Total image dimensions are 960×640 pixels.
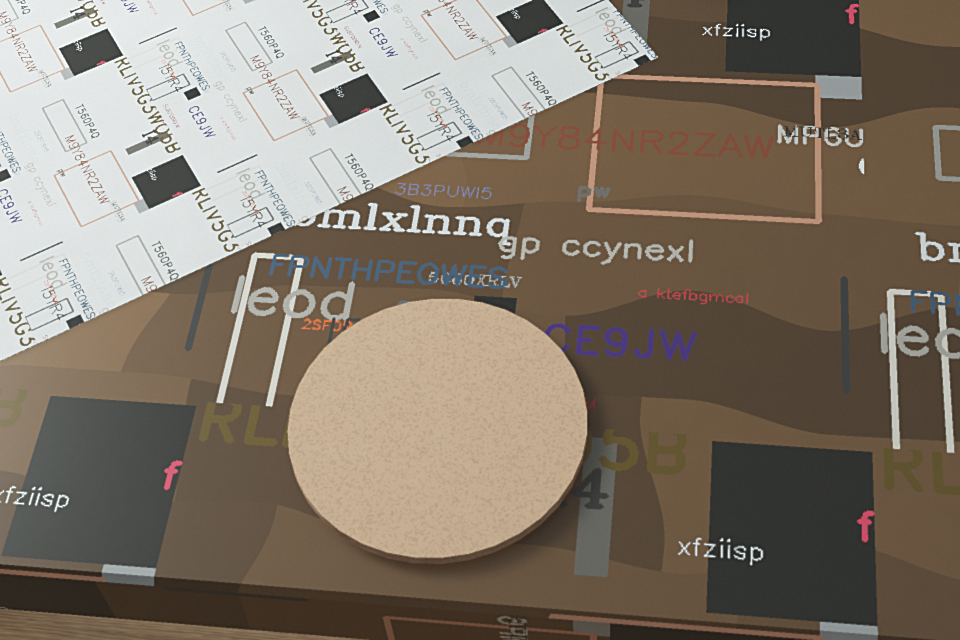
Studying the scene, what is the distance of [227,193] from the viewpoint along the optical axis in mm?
524

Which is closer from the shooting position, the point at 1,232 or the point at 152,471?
the point at 152,471

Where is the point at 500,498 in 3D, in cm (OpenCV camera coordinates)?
(0.6, 5.1, 44.9)

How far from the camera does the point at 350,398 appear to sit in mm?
471

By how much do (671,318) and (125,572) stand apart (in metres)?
0.179

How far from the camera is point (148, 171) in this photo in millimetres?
531

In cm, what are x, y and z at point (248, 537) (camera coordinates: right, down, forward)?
(-6.6, 6.2, 45.2)

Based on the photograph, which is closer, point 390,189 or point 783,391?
point 783,391

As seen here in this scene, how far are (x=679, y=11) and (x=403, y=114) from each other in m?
0.106

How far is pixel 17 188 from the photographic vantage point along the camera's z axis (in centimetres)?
53.0

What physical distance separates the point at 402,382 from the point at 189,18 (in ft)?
0.592

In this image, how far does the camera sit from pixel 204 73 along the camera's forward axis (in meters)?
0.555

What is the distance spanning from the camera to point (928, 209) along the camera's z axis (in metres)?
0.504

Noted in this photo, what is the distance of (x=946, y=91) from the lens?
0.531m

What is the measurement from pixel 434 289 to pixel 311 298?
0.039 metres

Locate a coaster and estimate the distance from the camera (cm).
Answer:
(438, 431), 46.3 cm

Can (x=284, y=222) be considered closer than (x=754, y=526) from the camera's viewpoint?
No

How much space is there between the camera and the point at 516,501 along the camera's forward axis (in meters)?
0.449
